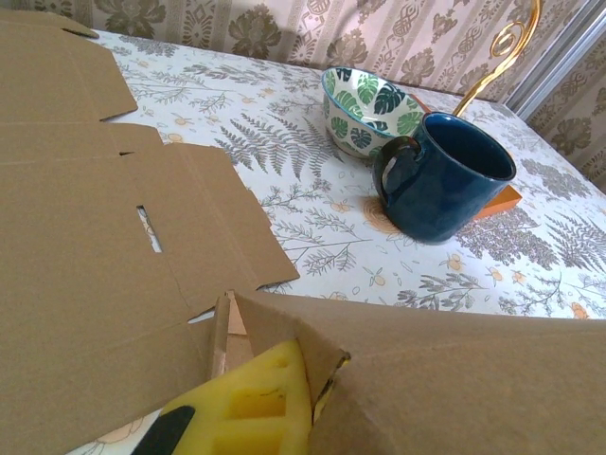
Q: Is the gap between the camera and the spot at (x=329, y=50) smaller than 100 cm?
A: yes
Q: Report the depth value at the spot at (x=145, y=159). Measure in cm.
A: roughly 27.3 cm
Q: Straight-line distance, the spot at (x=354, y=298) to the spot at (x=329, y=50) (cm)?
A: roughly 38.8 cm
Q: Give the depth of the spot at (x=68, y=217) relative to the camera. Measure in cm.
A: roughly 22.2 cm
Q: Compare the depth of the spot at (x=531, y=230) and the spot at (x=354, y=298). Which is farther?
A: the spot at (x=531, y=230)
